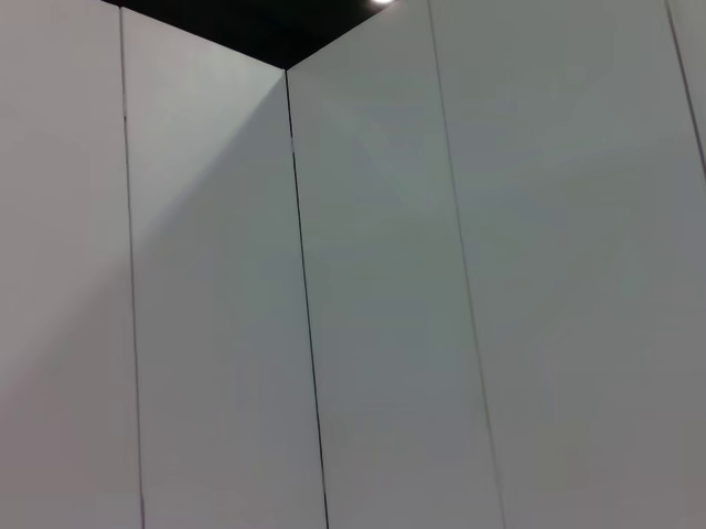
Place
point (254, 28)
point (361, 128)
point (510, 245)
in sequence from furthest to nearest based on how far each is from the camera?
1. point (254, 28)
2. point (361, 128)
3. point (510, 245)

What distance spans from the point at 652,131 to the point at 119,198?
0.82 m

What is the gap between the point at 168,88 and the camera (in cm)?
124.0

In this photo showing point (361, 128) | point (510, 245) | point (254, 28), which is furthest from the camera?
point (254, 28)

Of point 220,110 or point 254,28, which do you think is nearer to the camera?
point 220,110

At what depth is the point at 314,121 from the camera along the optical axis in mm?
1413

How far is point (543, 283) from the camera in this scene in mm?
1021

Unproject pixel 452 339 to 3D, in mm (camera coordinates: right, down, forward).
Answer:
(181, 120, 1132)

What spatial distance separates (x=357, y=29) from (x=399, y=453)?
821 mm

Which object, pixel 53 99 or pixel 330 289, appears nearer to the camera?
pixel 53 99

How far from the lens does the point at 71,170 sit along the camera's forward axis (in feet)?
3.50

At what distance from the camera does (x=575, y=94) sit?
1002 mm

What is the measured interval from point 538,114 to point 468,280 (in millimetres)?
285

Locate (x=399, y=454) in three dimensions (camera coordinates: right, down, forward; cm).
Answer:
(9.7, 33.1, 119.9)

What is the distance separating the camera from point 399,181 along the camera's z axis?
4.058ft

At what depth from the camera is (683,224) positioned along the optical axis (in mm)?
885

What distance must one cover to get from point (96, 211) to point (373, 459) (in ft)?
2.14

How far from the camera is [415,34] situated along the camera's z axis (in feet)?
4.04

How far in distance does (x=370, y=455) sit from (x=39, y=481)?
0.56m

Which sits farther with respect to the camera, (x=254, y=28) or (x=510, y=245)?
(x=254, y=28)

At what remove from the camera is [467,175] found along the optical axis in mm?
1131

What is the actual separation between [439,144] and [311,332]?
0.46 meters

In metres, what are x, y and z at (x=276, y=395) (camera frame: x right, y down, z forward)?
(-0.132, 0.241, 1.279)
